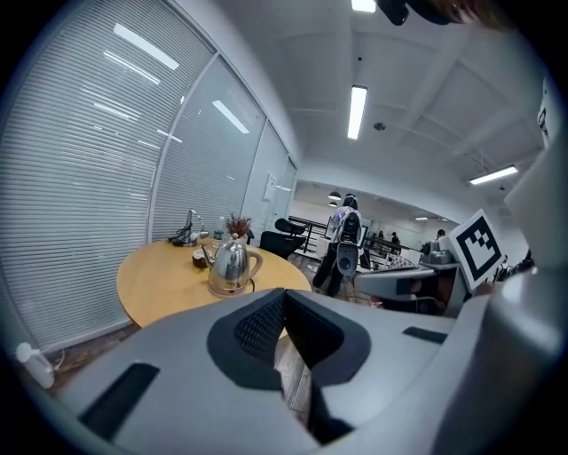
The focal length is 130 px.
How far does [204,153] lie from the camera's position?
966 millimetres

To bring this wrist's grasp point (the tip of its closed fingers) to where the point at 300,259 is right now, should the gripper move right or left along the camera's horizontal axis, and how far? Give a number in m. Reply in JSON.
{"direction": "right", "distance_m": 0.406}

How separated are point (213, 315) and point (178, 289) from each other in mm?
515

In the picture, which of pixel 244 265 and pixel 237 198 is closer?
pixel 244 265

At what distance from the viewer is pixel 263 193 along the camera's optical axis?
2141 mm

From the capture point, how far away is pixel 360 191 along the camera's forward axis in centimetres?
325.6

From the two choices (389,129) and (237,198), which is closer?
(237,198)

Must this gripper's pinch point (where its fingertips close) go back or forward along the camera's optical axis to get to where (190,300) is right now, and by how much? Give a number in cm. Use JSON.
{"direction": "forward", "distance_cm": 25.4}

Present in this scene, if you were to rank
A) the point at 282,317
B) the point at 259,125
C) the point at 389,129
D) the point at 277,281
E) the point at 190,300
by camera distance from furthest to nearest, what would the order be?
the point at 389,129
the point at 259,125
the point at 277,281
the point at 190,300
the point at 282,317

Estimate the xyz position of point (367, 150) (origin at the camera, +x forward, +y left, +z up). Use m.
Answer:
(3.046, -2.292, 2.076)

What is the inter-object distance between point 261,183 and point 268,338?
82.16 inches

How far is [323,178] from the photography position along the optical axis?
3462 mm

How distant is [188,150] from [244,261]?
38.88 inches

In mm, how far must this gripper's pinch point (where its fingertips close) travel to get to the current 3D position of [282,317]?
26

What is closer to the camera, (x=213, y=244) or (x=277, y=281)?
(x=277, y=281)

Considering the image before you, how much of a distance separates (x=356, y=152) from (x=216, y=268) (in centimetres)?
412.3

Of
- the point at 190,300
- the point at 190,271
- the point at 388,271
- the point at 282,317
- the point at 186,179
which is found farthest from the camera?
the point at 186,179

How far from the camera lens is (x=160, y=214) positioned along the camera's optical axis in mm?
764

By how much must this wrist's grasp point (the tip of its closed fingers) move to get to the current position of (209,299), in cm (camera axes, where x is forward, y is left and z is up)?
(29.8, 27.2, -20.6)

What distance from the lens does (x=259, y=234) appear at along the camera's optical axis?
239.2 cm

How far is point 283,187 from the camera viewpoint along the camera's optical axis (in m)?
2.932

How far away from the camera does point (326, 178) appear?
3446 millimetres

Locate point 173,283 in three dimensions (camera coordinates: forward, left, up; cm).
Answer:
(40.7, 42.6, -22.3)

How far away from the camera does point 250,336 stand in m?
0.064

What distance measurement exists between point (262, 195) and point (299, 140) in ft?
6.395

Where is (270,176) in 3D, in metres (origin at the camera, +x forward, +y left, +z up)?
(2.193, 0.237, 0.849)

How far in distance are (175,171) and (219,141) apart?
0.519 m
